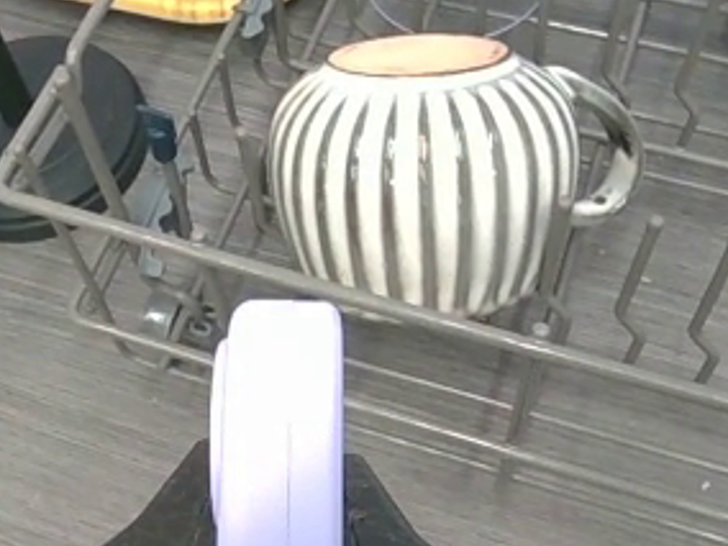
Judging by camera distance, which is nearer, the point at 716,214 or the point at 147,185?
the point at 147,185

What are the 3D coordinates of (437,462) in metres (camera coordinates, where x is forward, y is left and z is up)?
(0.390, -0.028, -0.074)

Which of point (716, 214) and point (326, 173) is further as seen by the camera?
point (716, 214)

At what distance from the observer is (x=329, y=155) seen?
303mm

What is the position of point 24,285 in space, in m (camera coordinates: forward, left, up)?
(0.437, 0.151, -0.006)

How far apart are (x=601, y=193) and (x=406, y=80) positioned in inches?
4.05

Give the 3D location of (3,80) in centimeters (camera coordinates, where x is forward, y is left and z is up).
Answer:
(43.3, 15.6, 8.3)

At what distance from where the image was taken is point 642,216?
44.0cm

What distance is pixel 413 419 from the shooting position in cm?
39.4

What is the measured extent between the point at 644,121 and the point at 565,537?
0.194 m

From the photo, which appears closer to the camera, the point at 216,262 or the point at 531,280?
the point at 216,262

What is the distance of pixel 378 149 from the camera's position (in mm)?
297

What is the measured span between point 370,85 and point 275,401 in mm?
216

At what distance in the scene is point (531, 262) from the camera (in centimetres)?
32.3

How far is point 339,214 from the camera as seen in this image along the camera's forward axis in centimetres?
30.6

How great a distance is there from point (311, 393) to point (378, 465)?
293mm

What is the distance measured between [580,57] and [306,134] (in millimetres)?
213

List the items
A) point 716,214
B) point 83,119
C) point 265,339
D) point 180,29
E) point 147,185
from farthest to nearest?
point 180,29 → point 716,214 → point 147,185 → point 83,119 → point 265,339

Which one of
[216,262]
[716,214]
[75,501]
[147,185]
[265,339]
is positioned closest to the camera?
[265,339]

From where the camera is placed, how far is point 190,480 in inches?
4.88

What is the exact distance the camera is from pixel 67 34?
509mm

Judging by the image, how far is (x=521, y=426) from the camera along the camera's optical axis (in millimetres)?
389
